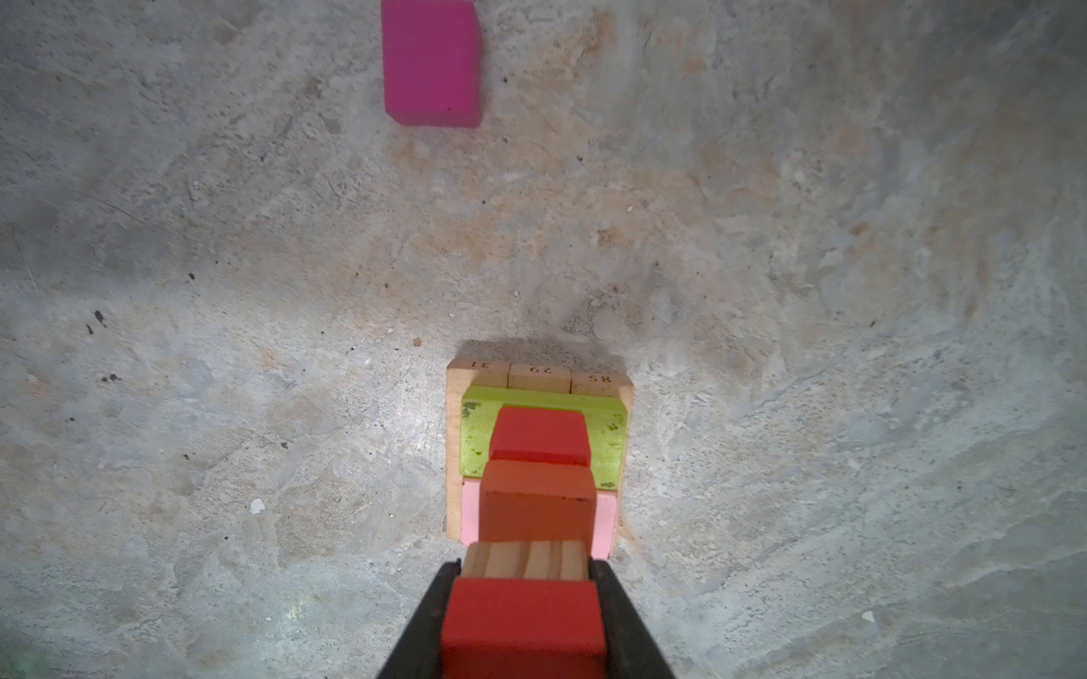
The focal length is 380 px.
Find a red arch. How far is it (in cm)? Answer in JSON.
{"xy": [539, 434], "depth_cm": 11.8}
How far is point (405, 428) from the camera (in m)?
0.174
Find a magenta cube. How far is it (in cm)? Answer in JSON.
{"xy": [431, 60], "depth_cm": 12.4}
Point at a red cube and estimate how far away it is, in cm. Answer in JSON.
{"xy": [525, 623], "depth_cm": 7.4}
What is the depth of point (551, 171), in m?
0.144
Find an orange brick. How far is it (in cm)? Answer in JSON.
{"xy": [536, 499], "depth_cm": 9.5}
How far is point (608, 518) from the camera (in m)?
0.146
